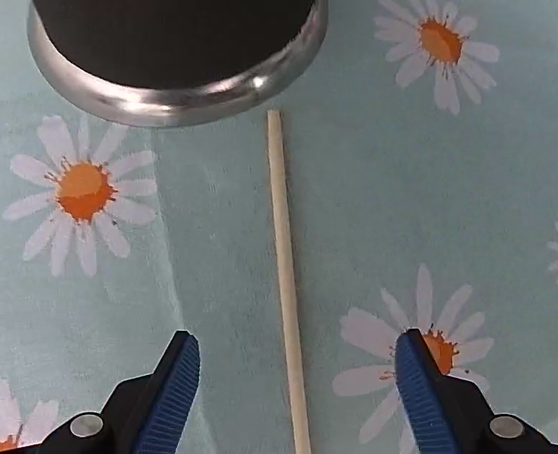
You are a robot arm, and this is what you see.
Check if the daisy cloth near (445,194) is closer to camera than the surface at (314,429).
no
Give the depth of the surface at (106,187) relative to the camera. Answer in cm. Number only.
14.0
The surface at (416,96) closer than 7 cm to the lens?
no
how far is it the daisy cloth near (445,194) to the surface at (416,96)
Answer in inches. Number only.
1.6
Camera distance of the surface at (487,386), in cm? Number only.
15.3
